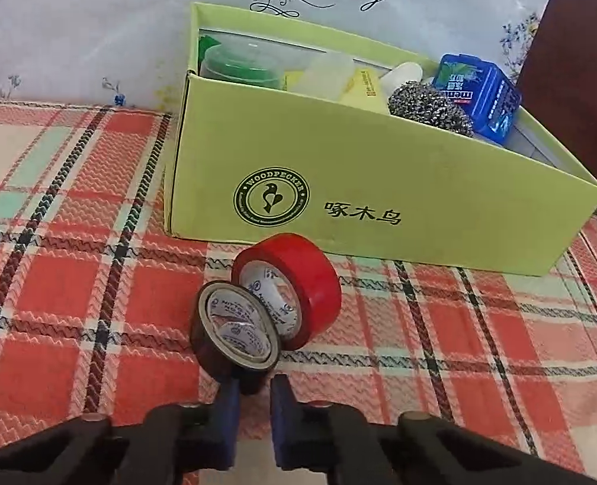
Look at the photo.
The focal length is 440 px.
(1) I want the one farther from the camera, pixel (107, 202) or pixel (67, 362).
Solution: Pixel (107, 202).
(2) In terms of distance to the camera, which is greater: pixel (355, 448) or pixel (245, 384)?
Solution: Pixel (245, 384).
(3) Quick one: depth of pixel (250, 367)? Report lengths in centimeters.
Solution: 14.3 centimetres.
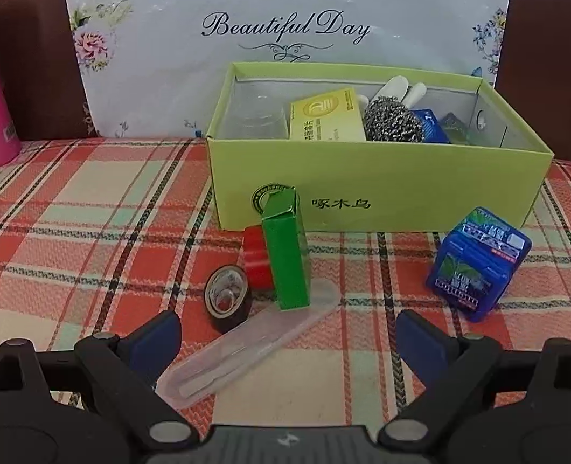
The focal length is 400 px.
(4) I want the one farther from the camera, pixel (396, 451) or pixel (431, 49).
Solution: Pixel (431, 49).
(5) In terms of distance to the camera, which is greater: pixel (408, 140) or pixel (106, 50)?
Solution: Pixel (106, 50).
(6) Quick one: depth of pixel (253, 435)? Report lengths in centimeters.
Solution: 6.2 centimetres.
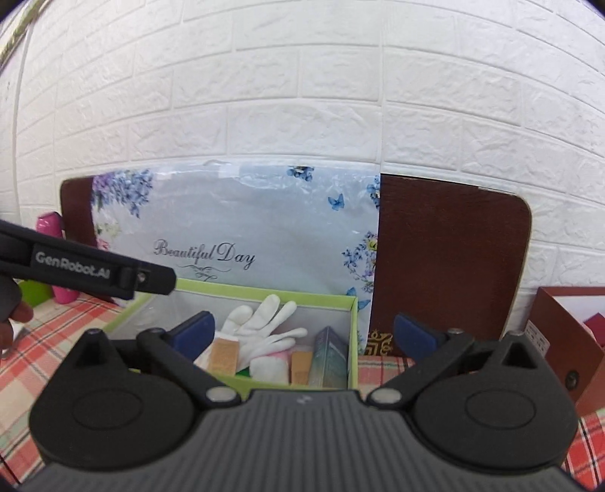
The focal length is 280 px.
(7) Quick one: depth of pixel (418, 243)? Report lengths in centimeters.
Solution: 31.7 centimetres.
